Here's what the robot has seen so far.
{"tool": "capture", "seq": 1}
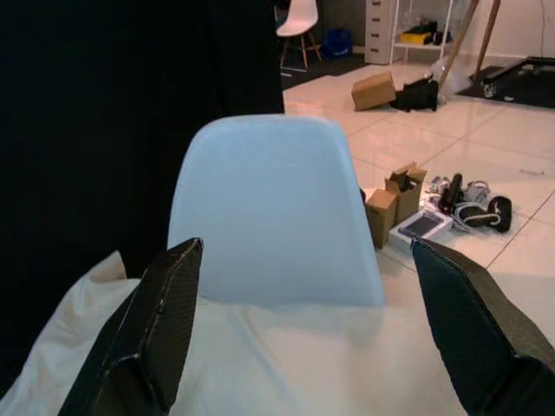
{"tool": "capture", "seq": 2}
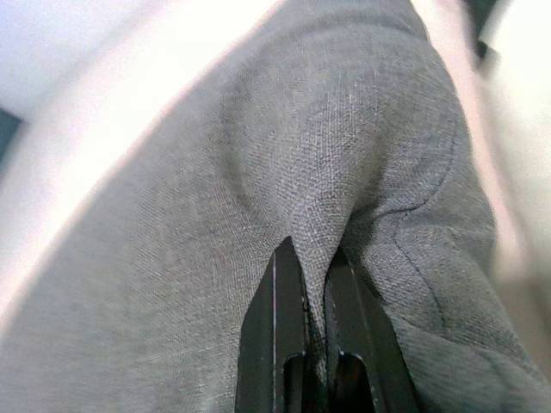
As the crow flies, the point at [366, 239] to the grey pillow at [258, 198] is 1.6 in.
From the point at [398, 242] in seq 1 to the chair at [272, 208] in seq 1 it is 36.7 in.
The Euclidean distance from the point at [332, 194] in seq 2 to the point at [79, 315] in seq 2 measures 5.6 in.
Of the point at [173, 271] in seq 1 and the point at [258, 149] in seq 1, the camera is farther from the point at [258, 149] in seq 1.
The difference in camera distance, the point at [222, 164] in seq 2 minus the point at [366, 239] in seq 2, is 1.7 in.
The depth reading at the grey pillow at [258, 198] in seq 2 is 4.7 in.
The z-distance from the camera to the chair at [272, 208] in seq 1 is 18.9 in.
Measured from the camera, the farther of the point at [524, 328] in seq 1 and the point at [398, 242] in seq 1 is the point at [398, 242] in seq 1.
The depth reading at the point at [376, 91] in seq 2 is 4.3 in.
